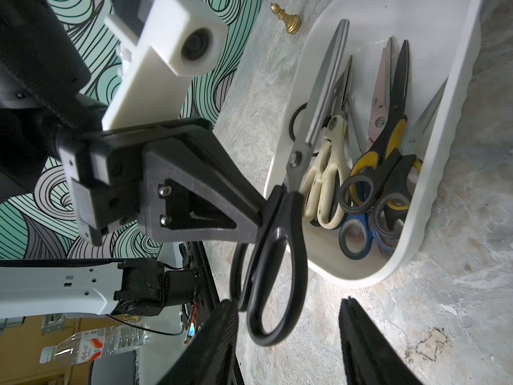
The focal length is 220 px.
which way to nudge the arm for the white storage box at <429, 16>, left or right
right

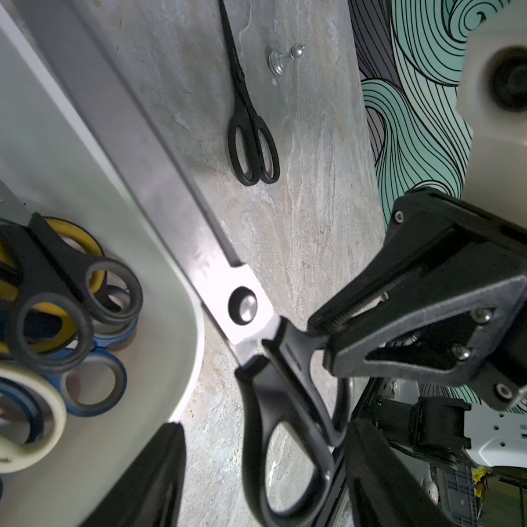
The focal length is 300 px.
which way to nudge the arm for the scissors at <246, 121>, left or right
left

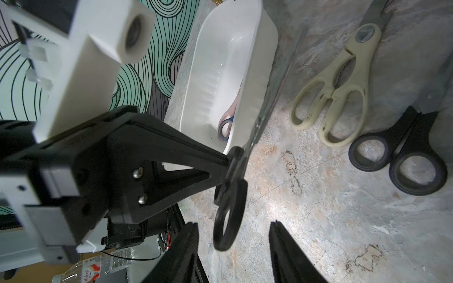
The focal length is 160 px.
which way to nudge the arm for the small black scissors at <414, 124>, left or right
right

